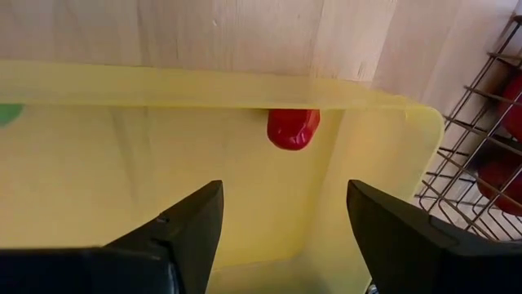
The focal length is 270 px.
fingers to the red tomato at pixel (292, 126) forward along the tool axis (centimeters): 4
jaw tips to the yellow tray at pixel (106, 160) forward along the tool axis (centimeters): 5
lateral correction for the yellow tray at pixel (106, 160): left
